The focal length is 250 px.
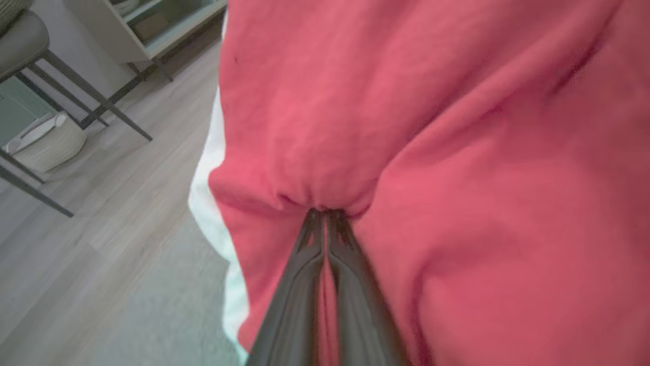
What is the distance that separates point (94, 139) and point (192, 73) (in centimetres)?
61.7

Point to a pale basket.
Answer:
(47, 144)

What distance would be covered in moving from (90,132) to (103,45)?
0.469 meters

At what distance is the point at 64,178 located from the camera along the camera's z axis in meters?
1.116

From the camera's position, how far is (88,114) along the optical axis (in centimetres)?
135.9

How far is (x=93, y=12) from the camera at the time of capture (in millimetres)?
1060

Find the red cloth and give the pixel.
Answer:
(406, 152)

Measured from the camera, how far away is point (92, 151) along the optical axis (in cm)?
119.0

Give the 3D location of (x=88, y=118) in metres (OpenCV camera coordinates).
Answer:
(-1.347, -0.433, 1.354)

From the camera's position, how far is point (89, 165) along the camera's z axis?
1.113 metres

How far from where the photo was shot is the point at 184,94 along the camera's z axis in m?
1.248

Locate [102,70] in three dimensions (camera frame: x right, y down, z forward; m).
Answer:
(-1.285, -0.715, 1.367)

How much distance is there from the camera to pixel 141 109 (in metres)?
1.296

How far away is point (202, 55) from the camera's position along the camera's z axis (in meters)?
1.480

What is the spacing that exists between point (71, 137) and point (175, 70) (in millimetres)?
659

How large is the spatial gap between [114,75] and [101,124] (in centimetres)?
32.9
